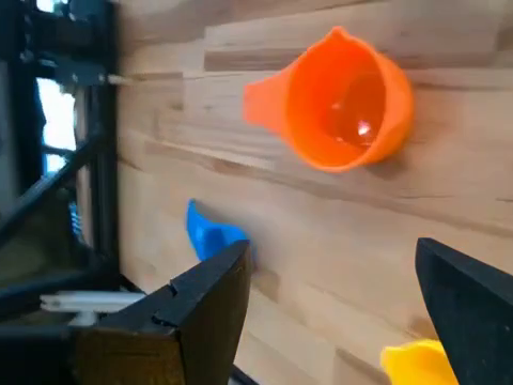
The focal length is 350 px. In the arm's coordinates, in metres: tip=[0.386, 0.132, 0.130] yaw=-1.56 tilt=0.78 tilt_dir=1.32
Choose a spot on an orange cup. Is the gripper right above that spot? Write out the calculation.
Orange cup: pixel (335, 102)
Where the gripper would land: (479, 195)
Offset right in the image ≈ -0.101 m
Offset up in the image ≈ 0.059 m
Image right, in the arm's axes = (cos(yaw), sin(yaw)) = (cos(-1.56), sin(-1.56)) = (0.011, -1.000)
Image up, in the arm's axes = (-sin(yaw), cos(yaw)) = (1.000, 0.011)
Move = offset right × image right + offset up × image up = -0.101 × (0.011, -1.000) + 0.059 × (1.000, 0.011) = (0.058, 0.102) m
Goal = tip + move = (0.386, 0.132) + (0.058, 0.102) = (0.444, 0.234) m
Distance to move = √(0.058² + 0.102²) = 0.117 m
Lined up (within 0.02 m)? 0.117 ≥ 0.02, so no
